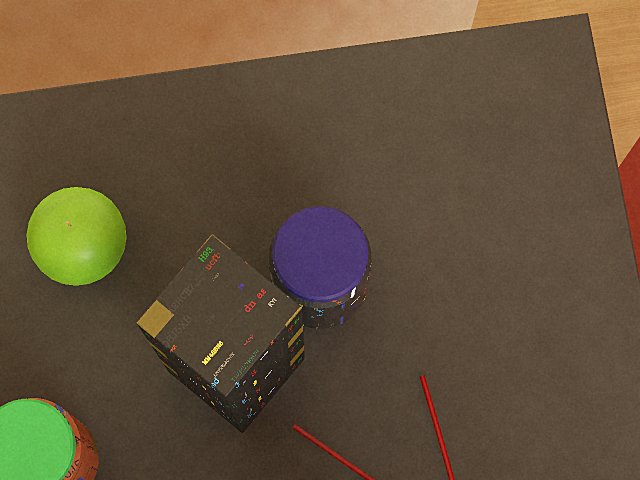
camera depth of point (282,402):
1.25 meters
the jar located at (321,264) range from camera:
1.16 meters
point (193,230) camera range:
1.28 meters
